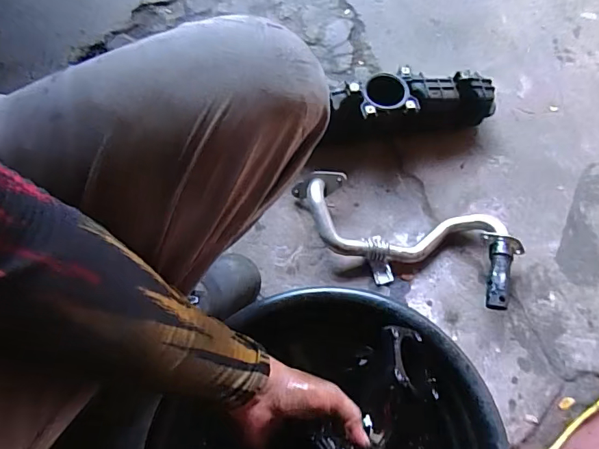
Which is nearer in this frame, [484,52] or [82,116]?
[82,116]

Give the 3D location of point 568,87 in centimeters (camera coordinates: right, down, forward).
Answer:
(51.5, -26.2, 83.2)

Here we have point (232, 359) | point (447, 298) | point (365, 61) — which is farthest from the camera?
point (365, 61)

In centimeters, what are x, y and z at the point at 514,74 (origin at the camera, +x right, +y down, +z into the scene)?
(41.8, -29.0, 84.9)

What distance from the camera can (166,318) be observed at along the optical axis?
0.35 meters

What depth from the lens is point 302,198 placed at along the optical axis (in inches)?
28.92

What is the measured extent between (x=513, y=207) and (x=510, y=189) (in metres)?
0.03

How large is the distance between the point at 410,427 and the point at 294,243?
1.036ft

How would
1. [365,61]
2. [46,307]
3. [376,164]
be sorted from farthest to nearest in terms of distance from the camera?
[365,61], [376,164], [46,307]

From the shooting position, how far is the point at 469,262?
27.53 inches

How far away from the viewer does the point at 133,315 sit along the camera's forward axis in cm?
32.4

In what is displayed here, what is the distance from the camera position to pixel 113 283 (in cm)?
31.3

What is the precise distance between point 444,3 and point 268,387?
2.772 feet

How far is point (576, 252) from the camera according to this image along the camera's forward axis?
70.4 centimetres

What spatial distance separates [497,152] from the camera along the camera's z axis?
77.7 centimetres

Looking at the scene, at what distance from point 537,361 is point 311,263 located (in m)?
0.36

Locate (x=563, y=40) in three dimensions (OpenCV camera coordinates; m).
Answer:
(0.532, -0.371, 0.874)

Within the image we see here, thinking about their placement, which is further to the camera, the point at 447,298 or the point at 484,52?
the point at 484,52

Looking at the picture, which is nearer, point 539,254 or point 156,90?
point 156,90

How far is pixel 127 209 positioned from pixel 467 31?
31.61 inches

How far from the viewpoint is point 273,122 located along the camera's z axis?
13.09 inches

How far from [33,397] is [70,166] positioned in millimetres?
175

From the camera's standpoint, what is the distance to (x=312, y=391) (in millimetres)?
425
